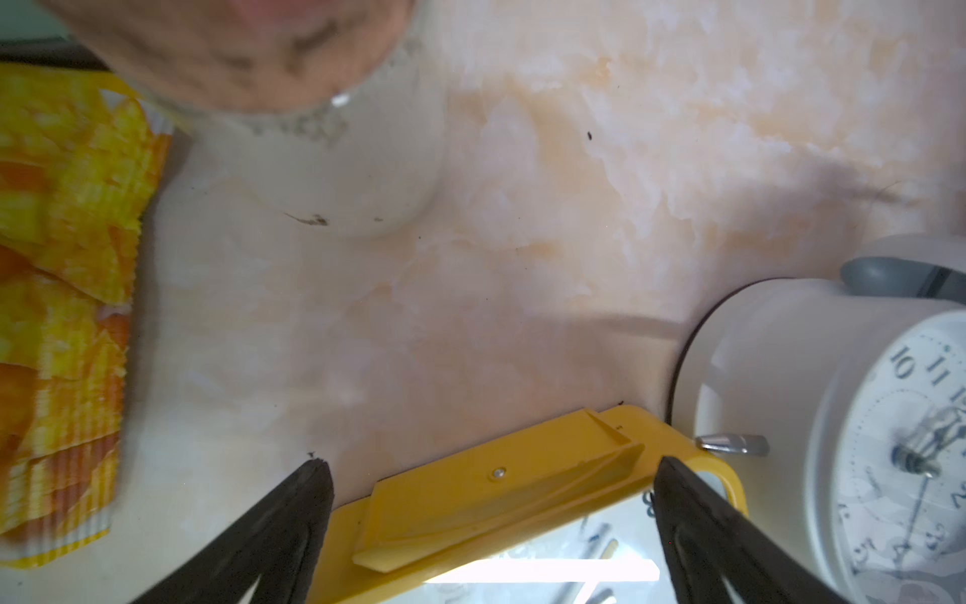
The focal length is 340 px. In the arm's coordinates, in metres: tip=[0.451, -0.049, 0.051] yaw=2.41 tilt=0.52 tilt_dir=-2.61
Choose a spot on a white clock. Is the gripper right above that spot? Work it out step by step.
White clock: at (833, 372)
Where the gripper would land: (471, 431)
Offset right in the image ≈ 0.110 m
Offset up in the image ≈ 0.026 m
Image right, in the arm's axes = (cos(yaw), sin(yaw)) = (cos(2.41), sin(2.41)) = (-0.744, 0.668)
Image up, in the arm's axes = (-sin(yaw), cos(yaw)) = (-0.668, -0.744)
Move = offset right · image right + offset up · image up = 0.110 · (-0.744, 0.668) + 0.026 · (-0.668, -0.744) = (-0.099, 0.054) m
Target = tip + move = (0.451, -0.049) + (-0.099, 0.054) = (0.352, 0.005) m
Distance to move = √((-0.099)² + 0.054²) = 0.113 m
Lined up (within 0.02 m)? 0.113 ≥ 0.02, so no
